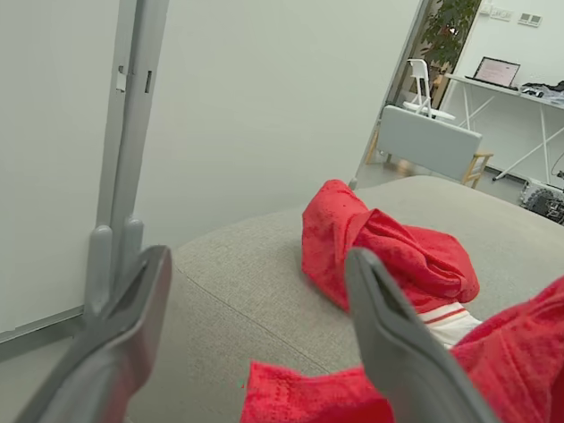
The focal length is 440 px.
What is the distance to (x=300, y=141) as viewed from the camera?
1.148 metres

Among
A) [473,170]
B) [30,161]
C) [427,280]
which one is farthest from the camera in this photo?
[473,170]

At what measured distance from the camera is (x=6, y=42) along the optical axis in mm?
496

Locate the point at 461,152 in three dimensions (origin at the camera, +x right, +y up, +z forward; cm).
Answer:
(104.0, 33.8, 264.8)

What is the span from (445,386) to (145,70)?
70.3 centimetres

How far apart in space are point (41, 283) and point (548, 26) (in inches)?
161.14

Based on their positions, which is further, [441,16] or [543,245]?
[441,16]

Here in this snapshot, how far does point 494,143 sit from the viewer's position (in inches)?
151.92

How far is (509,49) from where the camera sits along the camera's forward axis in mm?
3771

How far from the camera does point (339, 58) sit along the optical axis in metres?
1.132

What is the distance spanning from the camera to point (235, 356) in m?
0.429

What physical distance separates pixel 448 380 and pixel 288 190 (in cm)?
113.2

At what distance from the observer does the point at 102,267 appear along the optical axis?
0.737m

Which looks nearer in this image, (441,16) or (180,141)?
(180,141)

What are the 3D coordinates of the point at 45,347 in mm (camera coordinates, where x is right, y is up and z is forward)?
(-418, -241, 727)

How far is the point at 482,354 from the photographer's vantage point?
0.475ft

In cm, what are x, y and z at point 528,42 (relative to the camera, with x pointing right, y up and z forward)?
(195.5, 133.8, 367.5)

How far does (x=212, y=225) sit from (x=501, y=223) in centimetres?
61.4

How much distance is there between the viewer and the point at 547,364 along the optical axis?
0.134m

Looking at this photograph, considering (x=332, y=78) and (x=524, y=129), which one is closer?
(x=332, y=78)

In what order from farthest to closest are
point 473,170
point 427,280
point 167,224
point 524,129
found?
point 524,129 > point 473,170 > point 167,224 > point 427,280

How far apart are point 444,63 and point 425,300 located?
4148 mm

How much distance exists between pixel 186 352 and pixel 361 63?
3.299 feet
